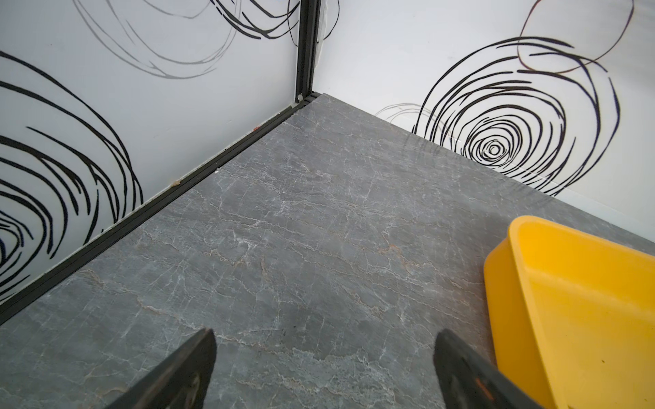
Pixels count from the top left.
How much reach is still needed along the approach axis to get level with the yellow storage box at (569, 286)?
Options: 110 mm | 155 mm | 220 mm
155 mm
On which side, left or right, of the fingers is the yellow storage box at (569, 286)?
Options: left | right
right
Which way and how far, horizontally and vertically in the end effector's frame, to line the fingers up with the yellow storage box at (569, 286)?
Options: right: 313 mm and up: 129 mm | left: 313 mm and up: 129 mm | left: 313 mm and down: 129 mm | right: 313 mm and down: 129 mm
right: 313 mm and down: 129 mm
